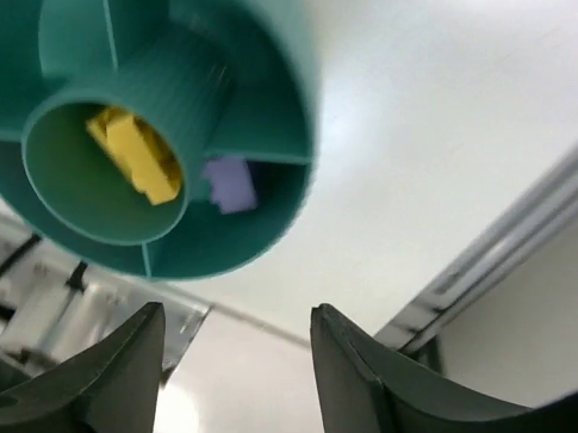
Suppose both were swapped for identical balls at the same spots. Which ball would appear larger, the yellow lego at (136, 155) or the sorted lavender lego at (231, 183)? the yellow lego
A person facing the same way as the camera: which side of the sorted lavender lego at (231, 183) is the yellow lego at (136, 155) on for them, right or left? left
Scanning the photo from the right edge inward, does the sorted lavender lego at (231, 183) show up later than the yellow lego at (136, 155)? no
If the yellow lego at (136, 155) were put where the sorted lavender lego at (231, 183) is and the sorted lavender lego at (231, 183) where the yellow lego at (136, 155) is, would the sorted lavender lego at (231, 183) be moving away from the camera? no
